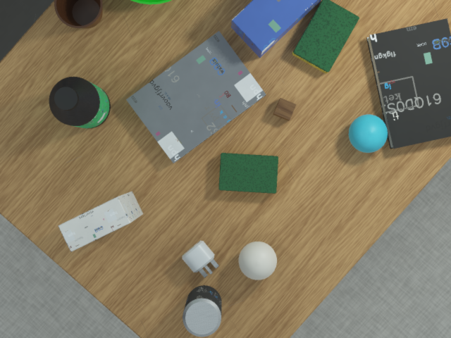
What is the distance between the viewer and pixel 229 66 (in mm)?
1349

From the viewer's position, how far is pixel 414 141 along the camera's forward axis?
1.35 m

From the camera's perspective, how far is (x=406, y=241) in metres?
2.30

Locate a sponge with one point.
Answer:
(248,172)

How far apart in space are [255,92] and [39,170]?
1.133 feet

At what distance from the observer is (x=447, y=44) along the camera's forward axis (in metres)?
1.34

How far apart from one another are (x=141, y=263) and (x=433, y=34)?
1.813 ft

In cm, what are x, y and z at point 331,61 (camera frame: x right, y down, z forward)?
(15.6, -15.8, 134.5)

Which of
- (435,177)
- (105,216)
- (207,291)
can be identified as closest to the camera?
(105,216)

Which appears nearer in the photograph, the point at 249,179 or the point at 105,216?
the point at 105,216

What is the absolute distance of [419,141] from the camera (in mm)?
1346

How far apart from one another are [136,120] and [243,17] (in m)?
0.23

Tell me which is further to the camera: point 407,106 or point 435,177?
point 435,177

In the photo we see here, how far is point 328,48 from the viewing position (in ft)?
4.41

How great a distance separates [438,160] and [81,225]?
1.800 feet

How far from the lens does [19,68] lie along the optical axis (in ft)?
4.51

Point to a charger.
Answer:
(199, 258)

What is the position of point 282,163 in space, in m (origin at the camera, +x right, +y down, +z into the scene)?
(0.087, -0.008, 1.376)

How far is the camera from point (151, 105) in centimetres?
135.0
